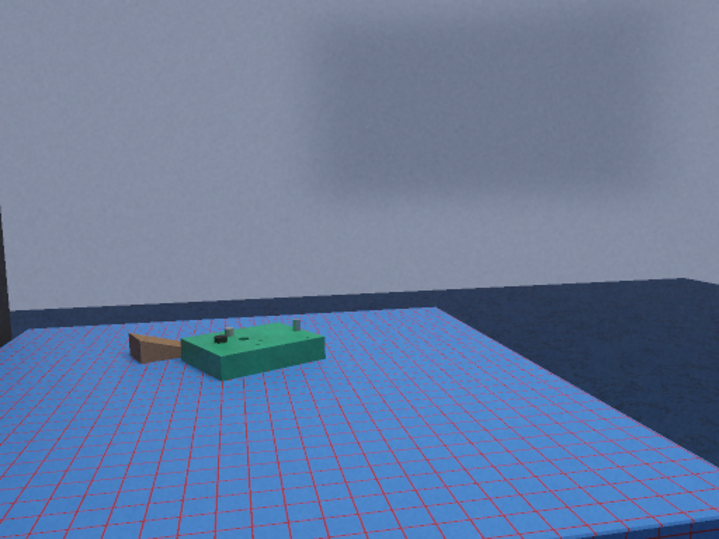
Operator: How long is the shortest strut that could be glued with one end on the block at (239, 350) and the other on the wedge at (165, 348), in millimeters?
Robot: 16 millimeters
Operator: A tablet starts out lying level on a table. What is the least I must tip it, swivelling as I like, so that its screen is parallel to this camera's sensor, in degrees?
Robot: 83 degrees
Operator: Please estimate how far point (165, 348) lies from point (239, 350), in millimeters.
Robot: 177 millimeters
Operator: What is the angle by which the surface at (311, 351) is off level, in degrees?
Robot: 90 degrees
